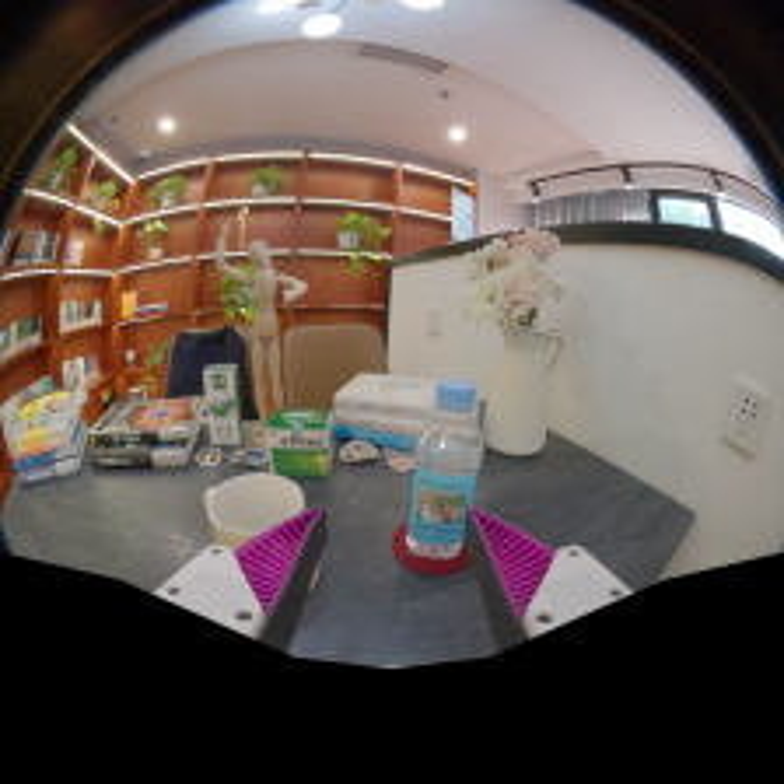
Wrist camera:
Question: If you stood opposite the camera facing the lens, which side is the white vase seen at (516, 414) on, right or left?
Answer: Left.

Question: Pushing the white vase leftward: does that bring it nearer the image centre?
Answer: Yes.

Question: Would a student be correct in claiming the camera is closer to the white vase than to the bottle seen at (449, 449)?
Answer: No.

